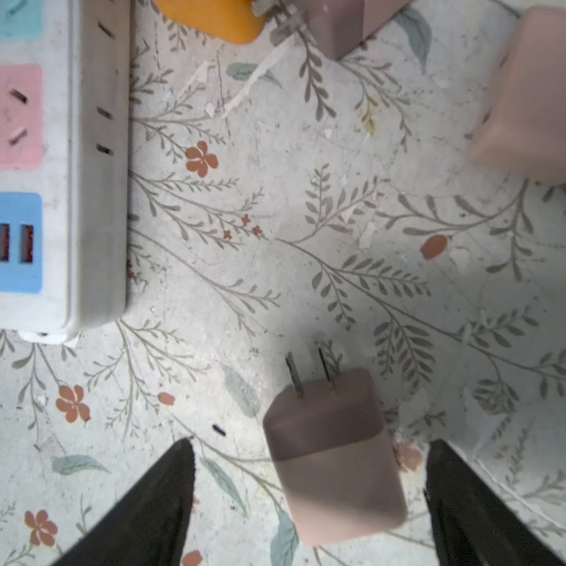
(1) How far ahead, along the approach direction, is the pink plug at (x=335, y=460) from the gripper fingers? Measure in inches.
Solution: 0.3 inches.
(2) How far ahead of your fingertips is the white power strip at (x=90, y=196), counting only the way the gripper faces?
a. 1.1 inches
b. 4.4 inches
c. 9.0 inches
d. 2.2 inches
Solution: d
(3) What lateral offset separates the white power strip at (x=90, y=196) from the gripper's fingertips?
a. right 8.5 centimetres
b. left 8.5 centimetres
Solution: b
